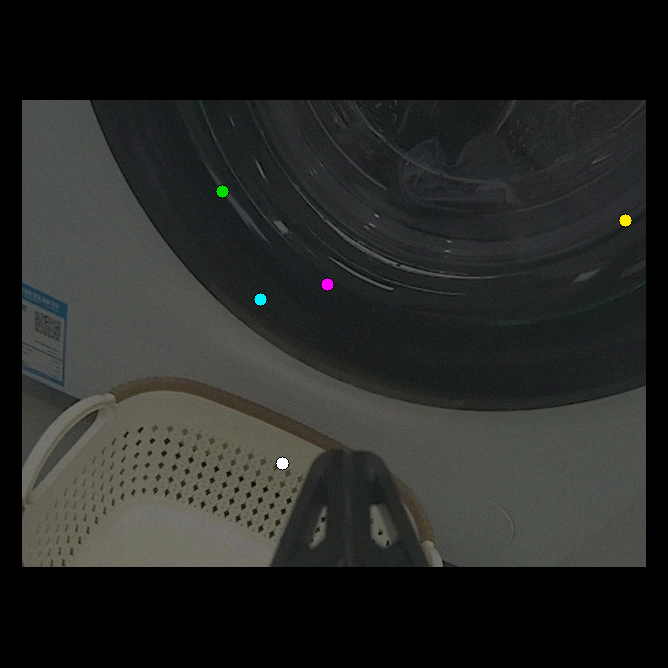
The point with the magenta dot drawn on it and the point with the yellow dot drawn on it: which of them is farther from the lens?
I'd go with the point with the magenta dot drawn on it.
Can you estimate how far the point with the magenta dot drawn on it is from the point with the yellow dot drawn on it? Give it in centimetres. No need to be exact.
roughly 20 centimetres
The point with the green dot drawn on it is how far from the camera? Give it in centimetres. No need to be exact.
It's about 43 centimetres away.
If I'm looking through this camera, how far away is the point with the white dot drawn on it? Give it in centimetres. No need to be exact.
That's 52 centimetres.
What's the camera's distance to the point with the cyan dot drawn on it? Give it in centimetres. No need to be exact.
47 centimetres or so.
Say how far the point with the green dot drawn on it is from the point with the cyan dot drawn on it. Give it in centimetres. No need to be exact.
Looks like 8 centimetres.
